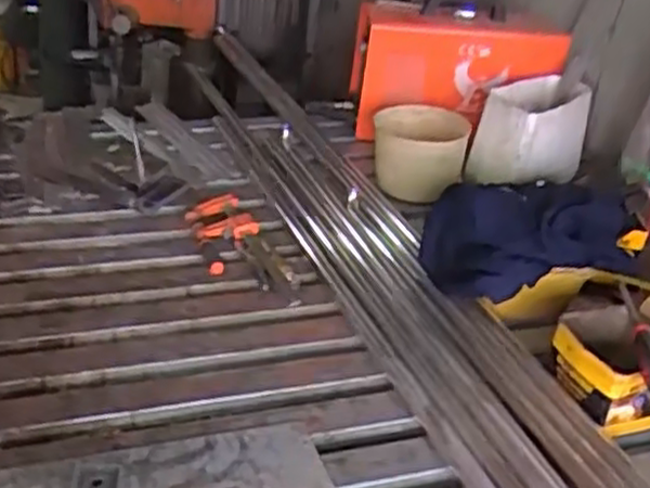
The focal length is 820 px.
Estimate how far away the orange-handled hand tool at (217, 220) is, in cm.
125.6
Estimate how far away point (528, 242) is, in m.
0.994
